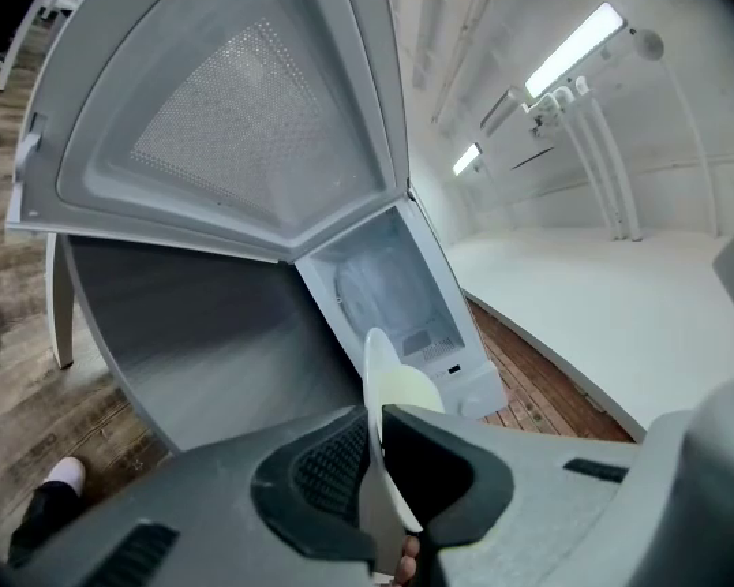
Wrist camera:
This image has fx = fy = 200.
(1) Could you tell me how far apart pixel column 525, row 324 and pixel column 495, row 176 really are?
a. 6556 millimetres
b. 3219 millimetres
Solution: b
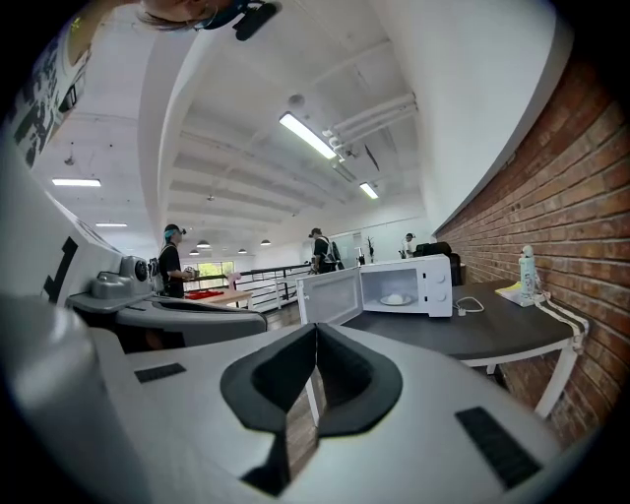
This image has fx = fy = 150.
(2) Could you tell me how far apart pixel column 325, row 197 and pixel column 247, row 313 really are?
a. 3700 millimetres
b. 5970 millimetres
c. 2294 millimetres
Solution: b
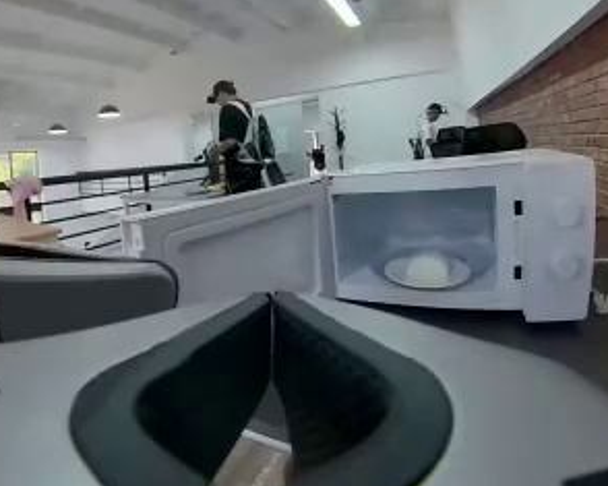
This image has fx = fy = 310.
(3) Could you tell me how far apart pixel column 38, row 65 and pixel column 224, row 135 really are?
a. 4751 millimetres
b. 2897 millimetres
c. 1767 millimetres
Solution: a
